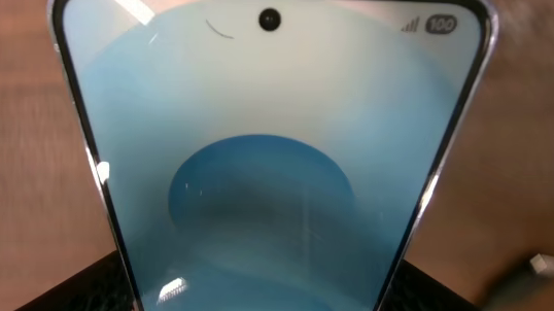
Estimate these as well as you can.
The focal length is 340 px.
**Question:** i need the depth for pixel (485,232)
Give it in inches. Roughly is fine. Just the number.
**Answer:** 5

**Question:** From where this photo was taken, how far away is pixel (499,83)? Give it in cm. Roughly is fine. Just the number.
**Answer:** 8

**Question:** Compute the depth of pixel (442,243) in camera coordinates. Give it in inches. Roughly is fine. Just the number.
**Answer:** 5

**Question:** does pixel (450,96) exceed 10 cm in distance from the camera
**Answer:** no

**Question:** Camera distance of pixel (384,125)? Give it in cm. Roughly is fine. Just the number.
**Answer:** 7

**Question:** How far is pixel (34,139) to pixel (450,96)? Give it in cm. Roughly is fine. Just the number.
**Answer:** 9

